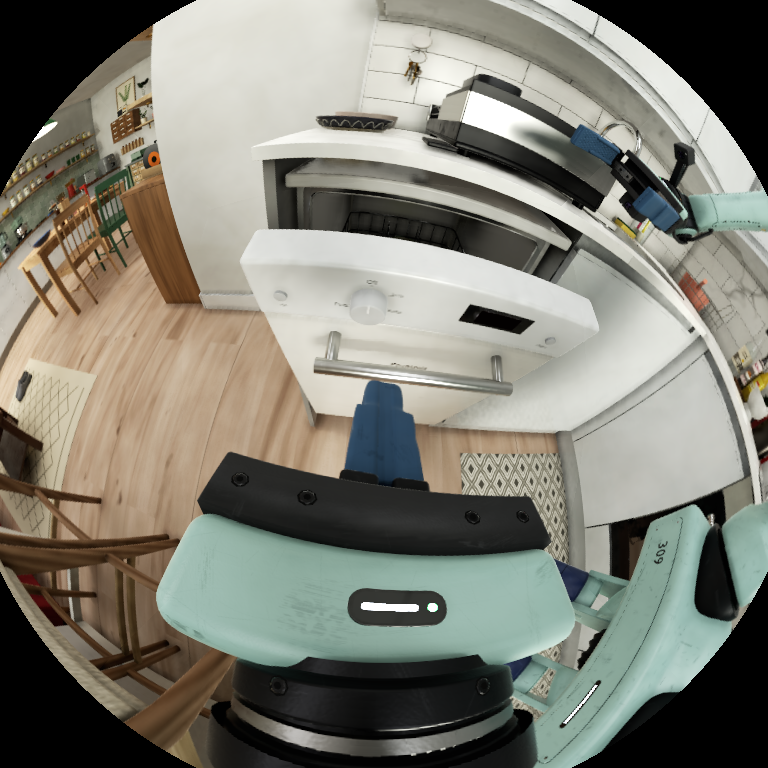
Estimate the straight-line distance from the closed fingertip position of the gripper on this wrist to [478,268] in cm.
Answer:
19.0

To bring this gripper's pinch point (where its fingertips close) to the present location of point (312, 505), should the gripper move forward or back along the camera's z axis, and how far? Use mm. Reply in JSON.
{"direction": "back", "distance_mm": 99}

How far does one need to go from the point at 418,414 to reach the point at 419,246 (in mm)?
598

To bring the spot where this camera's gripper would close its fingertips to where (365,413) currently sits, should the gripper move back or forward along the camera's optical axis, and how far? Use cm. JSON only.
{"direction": "back", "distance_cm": 4.1}

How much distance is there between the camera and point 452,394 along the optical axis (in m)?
0.569

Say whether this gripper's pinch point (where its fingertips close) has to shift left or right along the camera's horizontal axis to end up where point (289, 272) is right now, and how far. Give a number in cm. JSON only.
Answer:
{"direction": "left", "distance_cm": 9.0}

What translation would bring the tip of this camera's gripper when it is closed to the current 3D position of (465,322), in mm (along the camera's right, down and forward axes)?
(99, -84, 136)

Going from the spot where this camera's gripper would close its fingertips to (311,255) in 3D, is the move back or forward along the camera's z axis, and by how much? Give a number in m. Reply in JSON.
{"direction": "forward", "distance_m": 0.063}

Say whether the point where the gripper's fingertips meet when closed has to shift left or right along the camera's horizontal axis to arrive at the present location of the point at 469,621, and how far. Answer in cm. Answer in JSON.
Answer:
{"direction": "right", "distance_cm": 1.9}

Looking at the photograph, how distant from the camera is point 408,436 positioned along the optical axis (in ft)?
0.343

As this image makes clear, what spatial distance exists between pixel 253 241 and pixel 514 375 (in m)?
0.455

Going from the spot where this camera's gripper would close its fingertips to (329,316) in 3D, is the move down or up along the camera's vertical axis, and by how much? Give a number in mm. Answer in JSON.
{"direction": "up", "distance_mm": 93}

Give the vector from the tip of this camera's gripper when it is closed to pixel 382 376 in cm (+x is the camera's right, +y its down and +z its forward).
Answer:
(0.1, -2.1, 17.6)

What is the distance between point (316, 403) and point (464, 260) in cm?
61.4

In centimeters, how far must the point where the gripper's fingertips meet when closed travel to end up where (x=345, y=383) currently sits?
40.6

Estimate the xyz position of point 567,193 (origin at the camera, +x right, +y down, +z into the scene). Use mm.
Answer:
(310, -322, 271)

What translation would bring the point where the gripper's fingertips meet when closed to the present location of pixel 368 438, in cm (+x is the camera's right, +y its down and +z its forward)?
(-0.3, 1.0, -5.6)

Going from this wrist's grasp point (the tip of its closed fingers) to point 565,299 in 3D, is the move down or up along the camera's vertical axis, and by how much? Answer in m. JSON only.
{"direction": "up", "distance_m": 0.117}

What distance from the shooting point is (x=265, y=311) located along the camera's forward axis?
29.2 centimetres

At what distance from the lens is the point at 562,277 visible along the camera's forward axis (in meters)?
0.340
